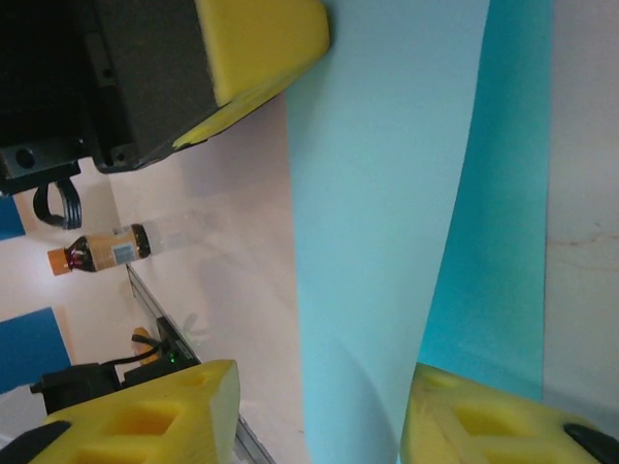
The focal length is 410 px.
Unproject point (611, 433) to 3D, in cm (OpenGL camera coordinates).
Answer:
(6.5, -4.4, -8.7)

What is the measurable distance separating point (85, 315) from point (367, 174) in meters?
0.705

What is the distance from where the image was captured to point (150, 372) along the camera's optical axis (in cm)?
42.9

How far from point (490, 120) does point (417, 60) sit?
0.026 m

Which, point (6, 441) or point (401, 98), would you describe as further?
point (6, 441)

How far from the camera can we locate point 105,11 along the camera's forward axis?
0.372 ft

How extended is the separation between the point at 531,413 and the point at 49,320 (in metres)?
0.753

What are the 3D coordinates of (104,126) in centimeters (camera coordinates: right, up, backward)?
(-6.8, 3.5, -13.5)

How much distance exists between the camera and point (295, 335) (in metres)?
0.207

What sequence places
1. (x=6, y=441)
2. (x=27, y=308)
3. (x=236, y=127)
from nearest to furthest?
(x=236, y=127) → (x=6, y=441) → (x=27, y=308)

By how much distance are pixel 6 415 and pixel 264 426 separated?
22.6 centimetres

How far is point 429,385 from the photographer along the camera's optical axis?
7.8cm

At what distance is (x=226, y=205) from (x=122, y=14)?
5.41 inches

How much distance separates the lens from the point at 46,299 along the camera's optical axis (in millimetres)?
644

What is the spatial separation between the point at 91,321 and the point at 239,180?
0.613 metres

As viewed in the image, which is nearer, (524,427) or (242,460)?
(524,427)

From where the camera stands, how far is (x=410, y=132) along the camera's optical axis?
0.109 metres

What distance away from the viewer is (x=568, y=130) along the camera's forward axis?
78 mm

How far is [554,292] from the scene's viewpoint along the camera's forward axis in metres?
0.089

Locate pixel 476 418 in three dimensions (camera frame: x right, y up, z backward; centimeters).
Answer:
(3.0, -3.3, -7.2)

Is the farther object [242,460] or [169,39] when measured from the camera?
[242,460]

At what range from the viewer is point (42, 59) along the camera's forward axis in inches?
4.66

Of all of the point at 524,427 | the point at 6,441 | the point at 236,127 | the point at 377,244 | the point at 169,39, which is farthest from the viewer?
the point at 6,441
